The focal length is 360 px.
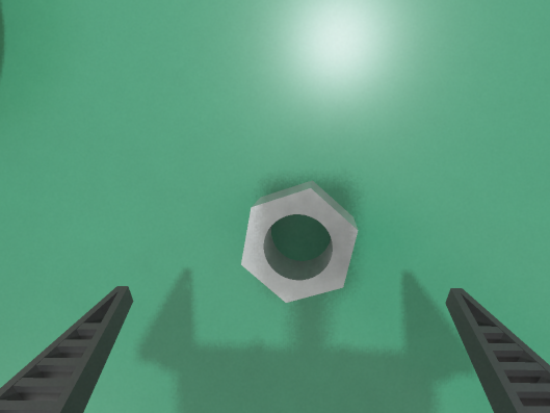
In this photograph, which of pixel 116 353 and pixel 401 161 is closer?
pixel 401 161

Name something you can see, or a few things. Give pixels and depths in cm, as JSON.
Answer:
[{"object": "nut", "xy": [290, 270], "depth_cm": 14.0}]

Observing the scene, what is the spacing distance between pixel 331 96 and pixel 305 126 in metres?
0.015

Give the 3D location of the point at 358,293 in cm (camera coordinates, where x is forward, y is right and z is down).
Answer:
(15.1, 3.5, 3.7)

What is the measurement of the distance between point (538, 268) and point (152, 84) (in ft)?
0.552

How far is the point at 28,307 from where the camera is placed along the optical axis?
0.174 meters

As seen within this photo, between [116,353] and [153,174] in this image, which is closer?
[153,174]

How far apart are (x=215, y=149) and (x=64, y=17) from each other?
0.075 metres

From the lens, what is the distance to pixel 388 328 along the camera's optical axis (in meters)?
0.153

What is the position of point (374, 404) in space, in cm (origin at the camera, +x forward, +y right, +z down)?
(16.1, 4.6, 9.1)

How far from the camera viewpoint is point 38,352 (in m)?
0.179

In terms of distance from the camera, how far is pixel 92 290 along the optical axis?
16.8 cm

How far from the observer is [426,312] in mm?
149

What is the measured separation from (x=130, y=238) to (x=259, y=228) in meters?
0.066

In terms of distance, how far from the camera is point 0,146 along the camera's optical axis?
159 millimetres

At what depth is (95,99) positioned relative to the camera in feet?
0.489

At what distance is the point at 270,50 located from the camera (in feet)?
0.448

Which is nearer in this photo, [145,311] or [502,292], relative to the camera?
[502,292]
